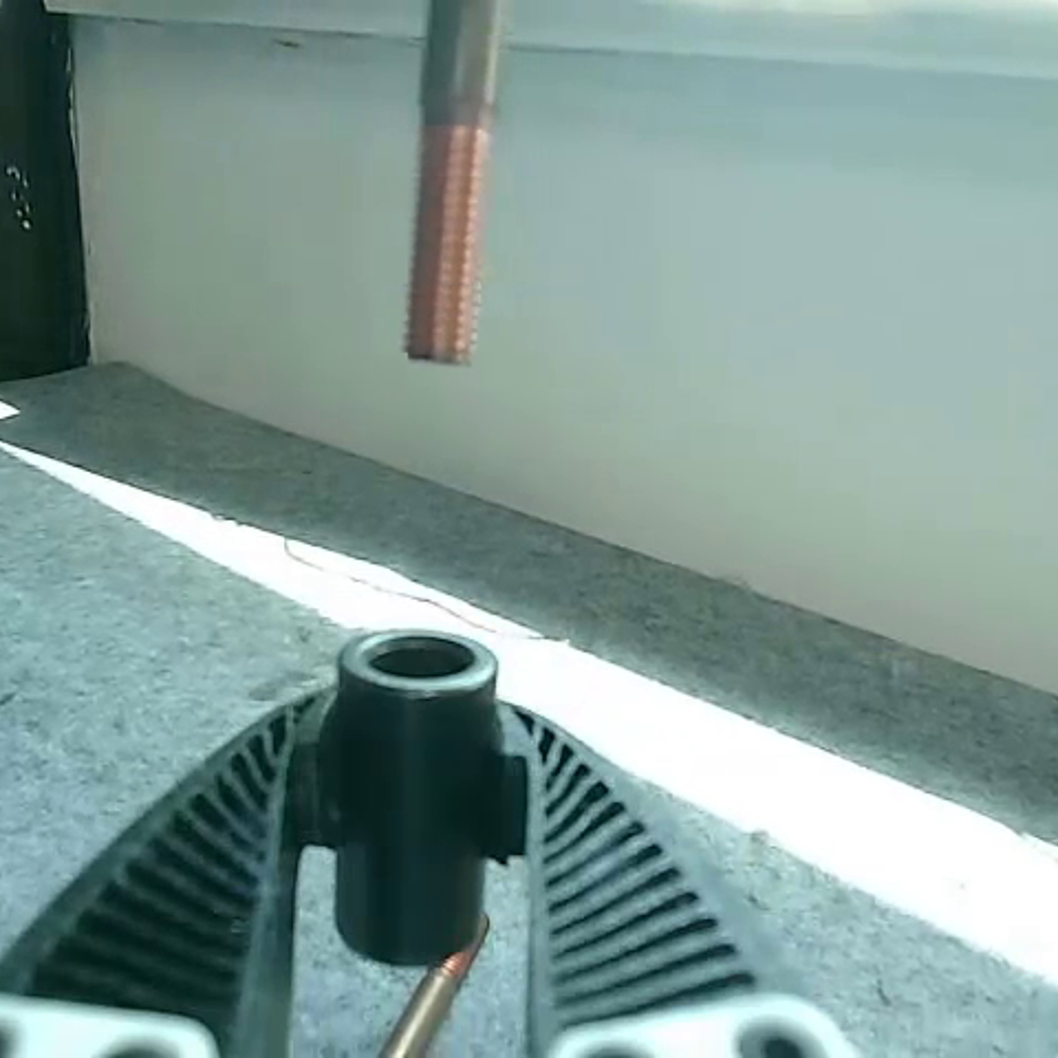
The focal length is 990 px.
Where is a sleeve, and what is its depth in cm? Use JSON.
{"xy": [404, 796], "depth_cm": 11.5}
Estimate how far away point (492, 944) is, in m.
0.287
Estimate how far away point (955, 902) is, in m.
0.316
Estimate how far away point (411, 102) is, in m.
0.536
